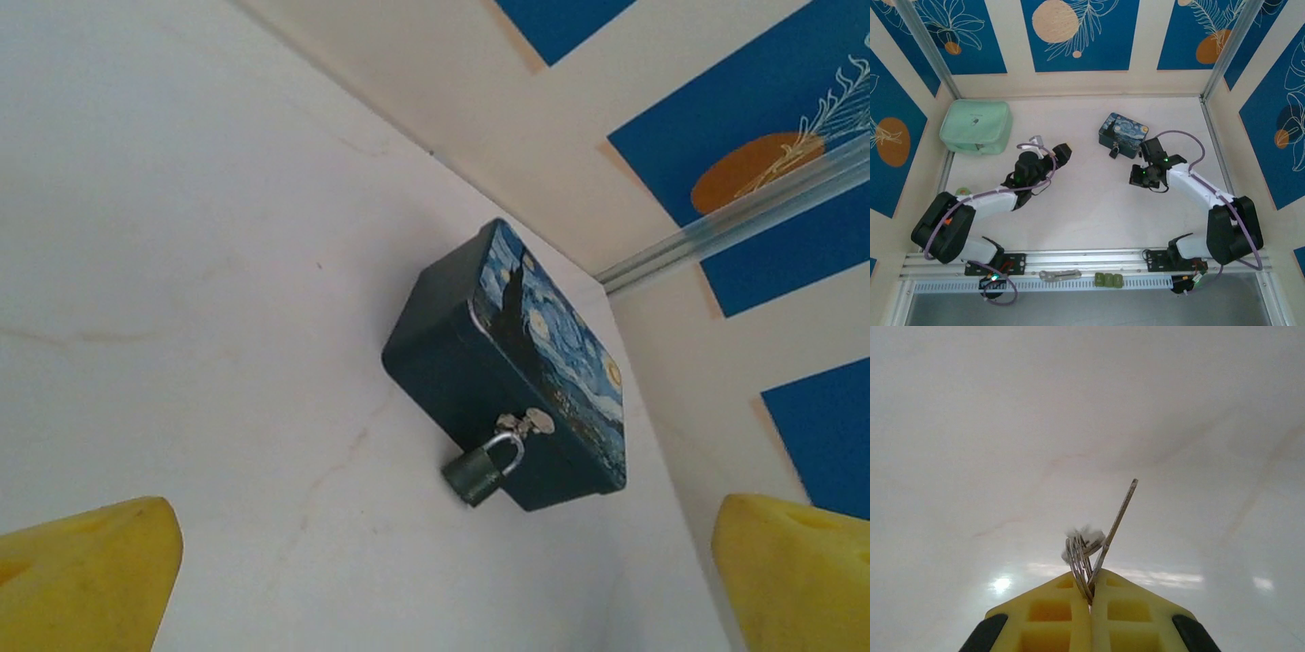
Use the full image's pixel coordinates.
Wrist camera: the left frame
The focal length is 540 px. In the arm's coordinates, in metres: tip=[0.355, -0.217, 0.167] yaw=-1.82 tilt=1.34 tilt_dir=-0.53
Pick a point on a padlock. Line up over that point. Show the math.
Padlock: pixel (483, 469)
Spot straight below the gripper: (86, 646)
Gap right in the image ~ 0.174 m
Gap up in the image ~ 0.119 m
Image right, in the arm's axes = (cos(yaw), sin(yaw)) = (cos(-1.82), sin(-1.82)) = (-0.247, -0.969)
Image up, in the arm's axes = (-sin(yaw), cos(yaw)) = (0.969, -0.247)
Move = gap right * image right + gap up * image up = 0.174 * (-0.247, -0.969) + 0.119 * (0.969, -0.247) = (0.072, -0.198) m
Goal = tip + move = (0.355, -0.217) + (0.072, -0.198) = (0.427, -0.415) m
Distance to move = sqrt(0.072**2 + (-0.198)**2) = 0.211 m
Lined up already (within 0.02 m)? 0.211 >= 0.02, so no
